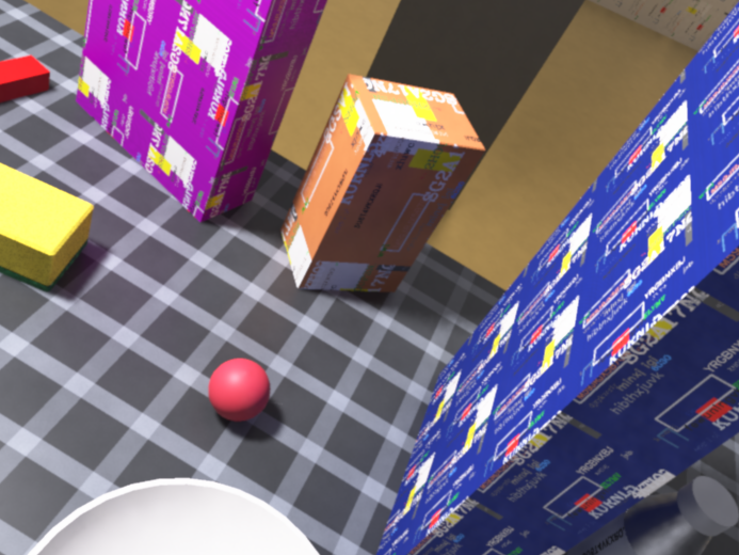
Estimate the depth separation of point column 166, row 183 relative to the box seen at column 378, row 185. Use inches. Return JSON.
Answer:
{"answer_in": 3.0}
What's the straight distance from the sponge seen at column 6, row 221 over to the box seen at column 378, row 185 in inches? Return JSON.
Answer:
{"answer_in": 9.6}
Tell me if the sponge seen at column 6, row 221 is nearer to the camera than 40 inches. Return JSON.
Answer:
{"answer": true}
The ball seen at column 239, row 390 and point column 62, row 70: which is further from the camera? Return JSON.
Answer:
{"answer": "point column 62, row 70"}
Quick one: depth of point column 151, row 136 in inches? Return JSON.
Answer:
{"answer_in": 22.4}
